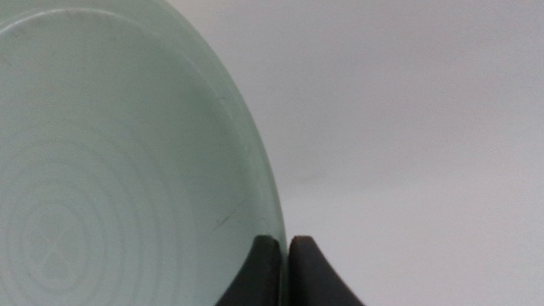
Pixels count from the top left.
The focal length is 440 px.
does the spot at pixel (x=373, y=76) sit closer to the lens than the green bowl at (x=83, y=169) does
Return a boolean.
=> False
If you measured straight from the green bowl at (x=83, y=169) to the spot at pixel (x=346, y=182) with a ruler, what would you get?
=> 15.0 centimetres
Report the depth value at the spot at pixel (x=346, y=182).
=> 25.9 centimetres
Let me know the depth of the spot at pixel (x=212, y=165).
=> 14.8 centimetres
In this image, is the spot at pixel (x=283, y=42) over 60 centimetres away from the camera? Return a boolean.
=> False
